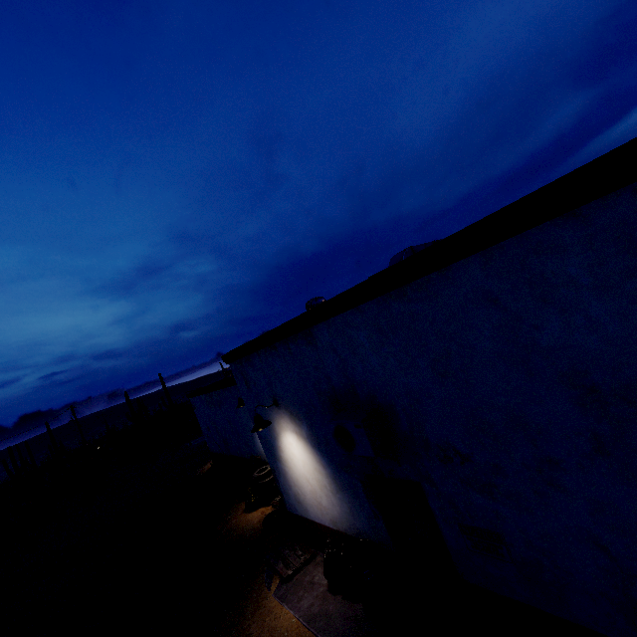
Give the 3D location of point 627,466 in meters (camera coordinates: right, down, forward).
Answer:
(2.59, 1.24, 2.67)

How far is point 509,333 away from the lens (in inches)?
121

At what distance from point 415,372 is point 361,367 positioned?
894mm

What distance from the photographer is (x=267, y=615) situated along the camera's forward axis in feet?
20.2

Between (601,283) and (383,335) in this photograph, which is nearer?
(601,283)

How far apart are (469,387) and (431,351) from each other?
551mm

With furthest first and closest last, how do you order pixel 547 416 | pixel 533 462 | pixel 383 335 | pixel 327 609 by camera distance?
1. pixel 327 609
2. pixel 383 335
3. pixel 533 462
4. pixel 547 416

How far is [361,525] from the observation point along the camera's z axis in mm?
5812

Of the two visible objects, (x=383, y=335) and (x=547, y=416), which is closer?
(x=547, y=416)

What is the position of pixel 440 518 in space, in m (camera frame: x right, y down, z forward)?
(1.67, 2.73, 4.36)

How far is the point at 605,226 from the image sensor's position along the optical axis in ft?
7.75

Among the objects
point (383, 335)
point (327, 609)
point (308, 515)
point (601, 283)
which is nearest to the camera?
point (601, 283)

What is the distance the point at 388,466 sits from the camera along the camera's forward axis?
484 cm

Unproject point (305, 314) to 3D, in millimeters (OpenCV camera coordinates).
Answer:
(-218, -73, 5168)

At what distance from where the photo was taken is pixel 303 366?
19.0 ft

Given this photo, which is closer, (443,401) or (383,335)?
(443,401)

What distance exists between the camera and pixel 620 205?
228 centimetres

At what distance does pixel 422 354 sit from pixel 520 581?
2.87 metres

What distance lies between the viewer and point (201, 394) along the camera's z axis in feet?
51.6

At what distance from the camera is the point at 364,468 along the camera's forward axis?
5285 millimetres

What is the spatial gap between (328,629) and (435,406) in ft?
15.0

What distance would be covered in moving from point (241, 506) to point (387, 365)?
10.0 metres

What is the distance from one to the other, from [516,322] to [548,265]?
0.59 m
